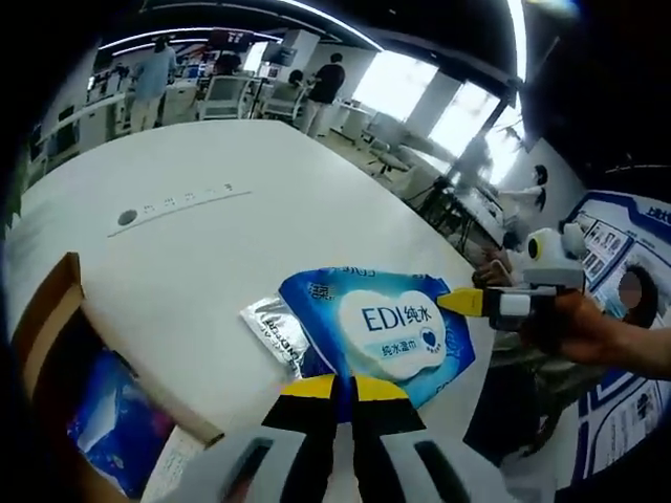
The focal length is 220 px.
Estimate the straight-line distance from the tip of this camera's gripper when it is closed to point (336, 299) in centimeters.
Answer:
3.6

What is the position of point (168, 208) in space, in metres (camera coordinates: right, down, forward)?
(-0.306, -0.111, 0.277)

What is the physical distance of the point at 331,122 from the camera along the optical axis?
10.145 feet

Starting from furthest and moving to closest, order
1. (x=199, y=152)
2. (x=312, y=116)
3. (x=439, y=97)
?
(x=439, y=97) → (x=312, y=116) → (x=199, y=152)

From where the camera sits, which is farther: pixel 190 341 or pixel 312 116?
pixel 312 116

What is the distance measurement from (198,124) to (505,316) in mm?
993

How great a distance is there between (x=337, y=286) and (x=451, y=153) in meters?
4.216

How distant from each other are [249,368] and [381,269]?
0.273 meters

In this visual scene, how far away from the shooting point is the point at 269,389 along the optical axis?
0.194 m

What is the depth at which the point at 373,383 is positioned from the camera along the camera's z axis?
9.8 centimetres

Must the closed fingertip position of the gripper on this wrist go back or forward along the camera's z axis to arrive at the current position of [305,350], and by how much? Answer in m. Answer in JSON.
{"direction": "forward", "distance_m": 0.109}

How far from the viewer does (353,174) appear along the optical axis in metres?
0.657

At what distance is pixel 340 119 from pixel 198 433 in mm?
4429

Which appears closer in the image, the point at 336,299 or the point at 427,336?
the point at 336,299

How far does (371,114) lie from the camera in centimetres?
340.1

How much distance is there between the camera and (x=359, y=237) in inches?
16.93

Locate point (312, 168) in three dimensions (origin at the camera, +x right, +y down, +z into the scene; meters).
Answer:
(-0.093, -0.295, 0.571)

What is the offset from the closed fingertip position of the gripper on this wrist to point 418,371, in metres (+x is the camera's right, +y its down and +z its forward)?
(0.052, 0.017, 0.010)

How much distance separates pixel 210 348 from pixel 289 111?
308.0cm

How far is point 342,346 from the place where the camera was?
0.384 feet

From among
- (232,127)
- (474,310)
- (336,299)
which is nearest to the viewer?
(336,299)

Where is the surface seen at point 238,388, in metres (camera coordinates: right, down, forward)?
(-0.107, 0.116, 0.180)

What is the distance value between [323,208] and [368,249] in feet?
0.438

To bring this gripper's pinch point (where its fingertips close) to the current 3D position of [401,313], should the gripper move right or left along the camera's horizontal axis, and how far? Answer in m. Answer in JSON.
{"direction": "right", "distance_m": 0.042}

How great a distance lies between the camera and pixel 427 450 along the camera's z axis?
49 mm

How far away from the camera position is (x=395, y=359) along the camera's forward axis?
12.8cm
